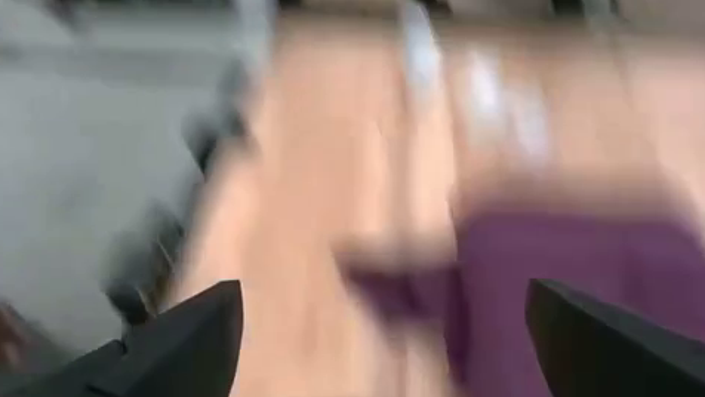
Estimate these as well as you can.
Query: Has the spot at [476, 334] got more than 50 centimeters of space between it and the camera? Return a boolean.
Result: False
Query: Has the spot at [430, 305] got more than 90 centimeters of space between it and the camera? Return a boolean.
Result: False
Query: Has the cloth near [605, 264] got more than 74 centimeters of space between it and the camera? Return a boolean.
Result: False
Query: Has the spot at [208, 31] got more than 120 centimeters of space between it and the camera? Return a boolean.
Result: False
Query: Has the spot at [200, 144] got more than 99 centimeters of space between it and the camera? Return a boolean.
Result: False
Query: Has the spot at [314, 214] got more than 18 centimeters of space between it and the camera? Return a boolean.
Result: True
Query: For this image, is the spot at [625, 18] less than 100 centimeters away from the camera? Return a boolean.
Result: True
